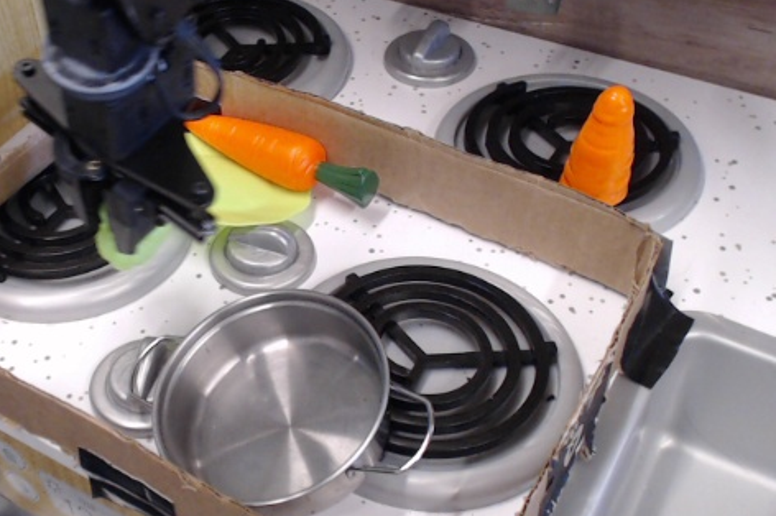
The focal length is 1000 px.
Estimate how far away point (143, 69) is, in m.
0.341
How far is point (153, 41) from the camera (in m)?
0.331
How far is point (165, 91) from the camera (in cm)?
37.2
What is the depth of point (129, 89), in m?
0.341
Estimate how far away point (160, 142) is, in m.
0.382
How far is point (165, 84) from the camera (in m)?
0.369
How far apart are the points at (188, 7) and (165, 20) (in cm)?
1.4
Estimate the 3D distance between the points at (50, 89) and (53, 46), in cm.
5.2
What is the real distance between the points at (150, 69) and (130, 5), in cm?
4.0
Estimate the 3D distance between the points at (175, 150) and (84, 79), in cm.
5.4
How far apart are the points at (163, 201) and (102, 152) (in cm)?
3.1
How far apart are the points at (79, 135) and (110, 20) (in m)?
0.075
